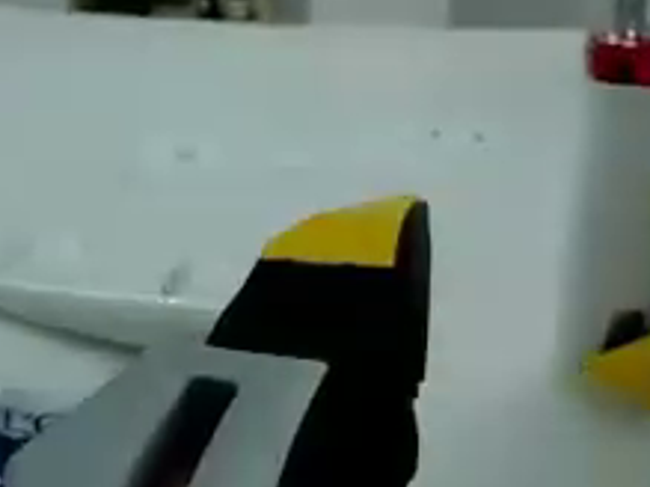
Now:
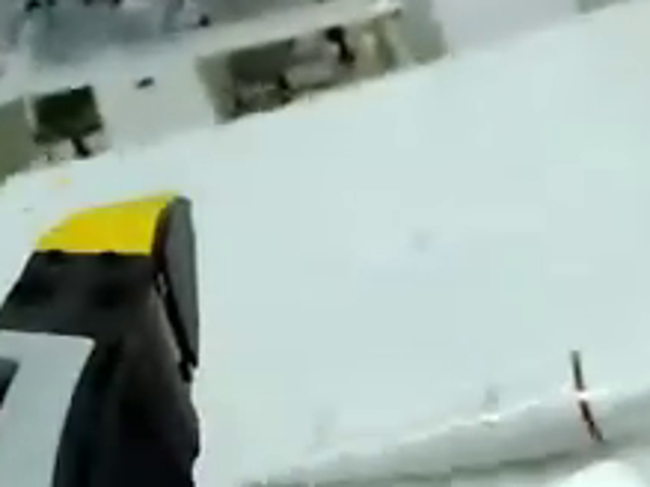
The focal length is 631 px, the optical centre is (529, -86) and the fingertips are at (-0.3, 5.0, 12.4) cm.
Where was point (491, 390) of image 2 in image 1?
[174, 277]
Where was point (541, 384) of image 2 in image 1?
[216, 292]
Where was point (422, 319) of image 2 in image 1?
[162, 211]
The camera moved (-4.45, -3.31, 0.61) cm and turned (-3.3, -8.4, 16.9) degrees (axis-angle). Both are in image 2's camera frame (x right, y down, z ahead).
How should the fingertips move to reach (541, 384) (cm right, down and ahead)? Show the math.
Same point in image 1: (216, 292)
Lens distortion: too large to triangulate
Depth ≈ 19.0 cm
Right of the camera ≈ 0.5 cm
Down from the camera ≈ 17.8 cm
Offset = (right, down, depth) - fingertips = (0.5, 17.8, 19.0) - (-0.3, 5.0, 12.4) = (0.8, 12.8, 6.6) cm
Between the fingers? no
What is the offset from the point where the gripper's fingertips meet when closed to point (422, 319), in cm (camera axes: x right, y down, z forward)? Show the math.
Same point in image 1: (162, 211)
Lens distortion: too large to triangulate
Depth ≈ 28.2 cm
Right of the camera ≈ -5.6 cm
Down from the camera ≈ 21.5 cm
Offset = (right, down, depth) - fingertips = (-5.6, 21.5, 28.2) - (-0.3, 5.0, 12.4) = (-5.3, 16.5, 15.8) cm
Between the fingers? no
